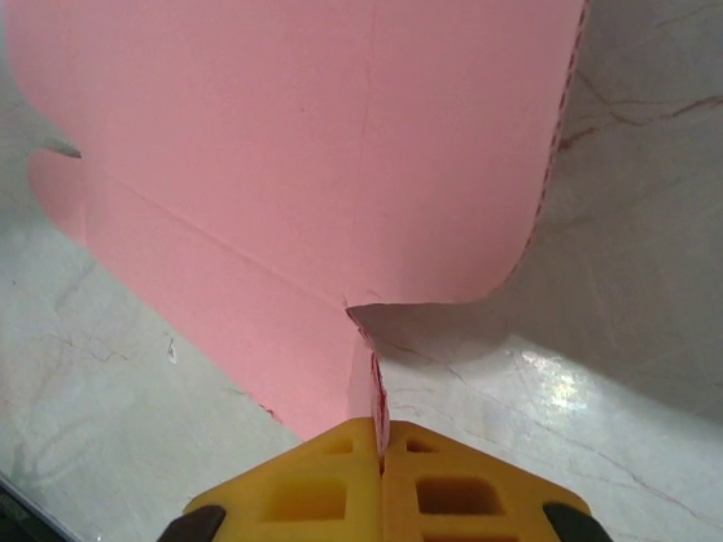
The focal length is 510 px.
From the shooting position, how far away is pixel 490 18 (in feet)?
0.294

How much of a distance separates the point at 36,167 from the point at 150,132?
90 millimetres

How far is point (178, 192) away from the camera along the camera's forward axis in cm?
16.2

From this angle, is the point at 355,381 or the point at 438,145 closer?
the point at 438,145

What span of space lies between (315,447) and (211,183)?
0.095 metres

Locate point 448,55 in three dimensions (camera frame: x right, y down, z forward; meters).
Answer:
(0.017, -0.041, 0.096)

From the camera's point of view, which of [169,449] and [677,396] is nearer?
[677,396]

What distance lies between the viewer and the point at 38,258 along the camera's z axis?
24.3 cm

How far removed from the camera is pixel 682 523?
3.85 inches

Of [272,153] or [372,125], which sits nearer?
[372,125]

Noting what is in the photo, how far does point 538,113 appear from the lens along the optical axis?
90mm

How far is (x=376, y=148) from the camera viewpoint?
0.112 m

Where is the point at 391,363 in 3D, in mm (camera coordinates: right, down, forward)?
(8, 23, 130)

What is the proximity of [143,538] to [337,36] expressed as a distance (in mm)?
269

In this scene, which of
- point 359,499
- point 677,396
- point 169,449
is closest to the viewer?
point 359,499

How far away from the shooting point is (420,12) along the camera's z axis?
97mm

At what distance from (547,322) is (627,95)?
45 mm

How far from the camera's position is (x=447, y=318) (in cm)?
11.6

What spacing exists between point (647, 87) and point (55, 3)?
187mm

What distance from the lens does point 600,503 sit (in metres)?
0.107

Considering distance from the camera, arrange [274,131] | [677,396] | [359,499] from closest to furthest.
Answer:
[359,499]
[677,396]
[274,131]

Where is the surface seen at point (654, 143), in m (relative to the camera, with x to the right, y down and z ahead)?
(0.048, -0.021, 0.082)

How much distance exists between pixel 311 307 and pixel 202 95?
2.62 inches
